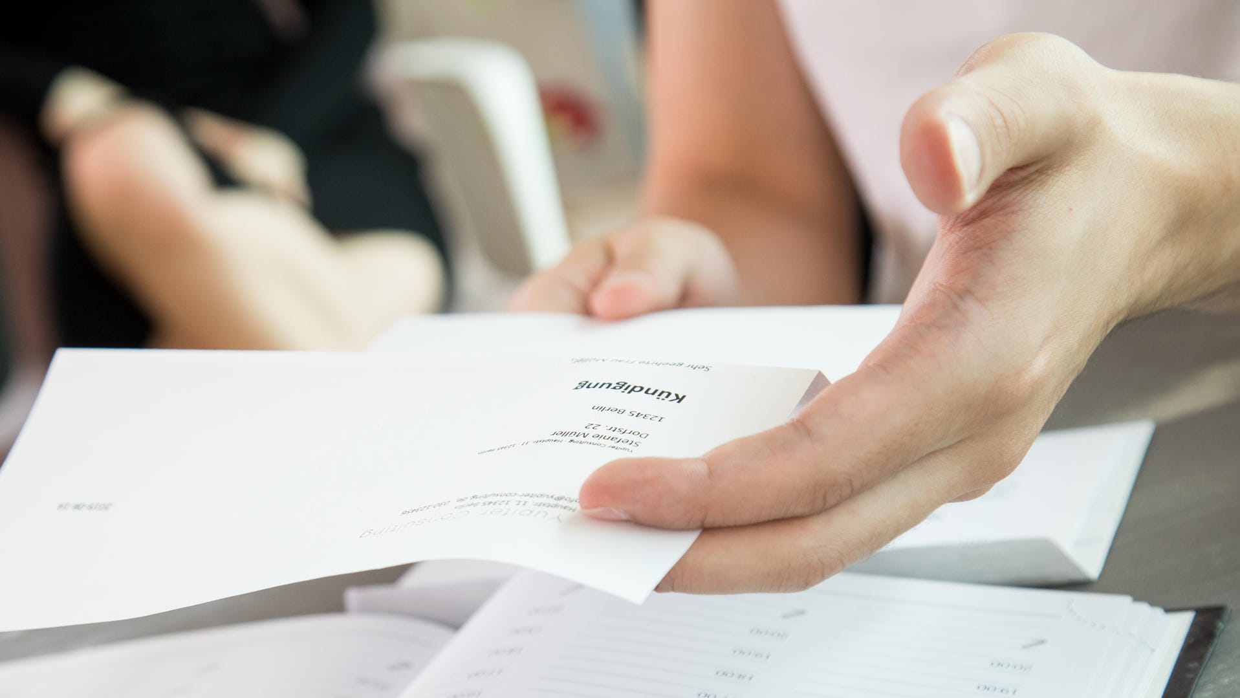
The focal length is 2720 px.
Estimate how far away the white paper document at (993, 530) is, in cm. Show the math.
Edges: (851, 570), (1155, 426)
Actual size ≈ 7.3 cm
Size in the image = √((1155 - 851)² + (570 - 426)²) = 336 px
Distance = focal length · actual size / size in the image = 2720 · 7.3 / 336 = 59.1 cm
